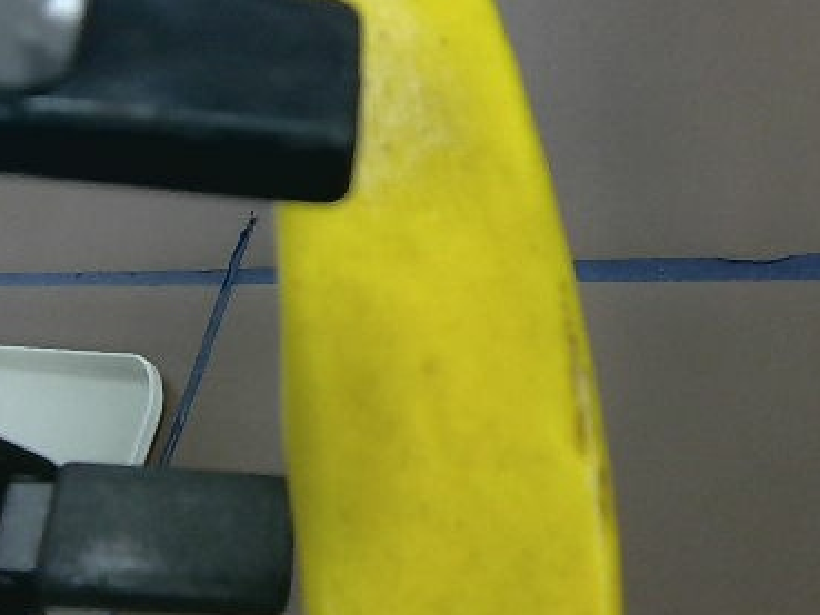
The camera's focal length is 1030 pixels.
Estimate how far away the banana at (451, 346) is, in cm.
13.0
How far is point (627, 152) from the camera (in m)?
0.43
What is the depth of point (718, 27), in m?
0.43
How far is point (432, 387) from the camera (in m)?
0.12
